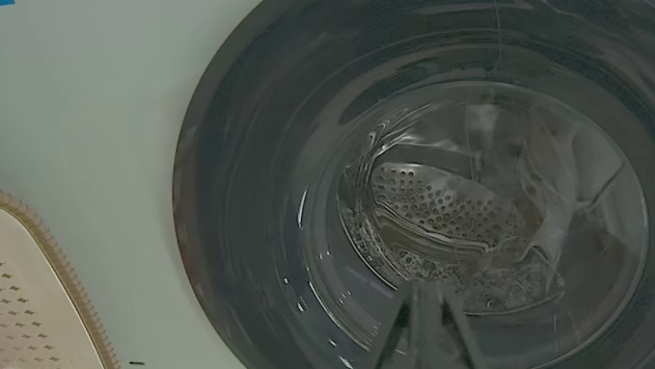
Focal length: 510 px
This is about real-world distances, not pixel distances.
(1) Length of the straight line joining the point at (x=342, y=134) and the point at (x=222, y=190)?
Solution: 10.3 cm
(2) I want to know how far the point at (x=103, y=79) is from the point at (x=226, y=272).
Solution: 17.8 cm
(3) what depth is the point at (x=342, y=134) at
Solution: 41.3 cm
(4) Under 60 cm from the camera, the point at (x=226, y=272)?
Solution: yes
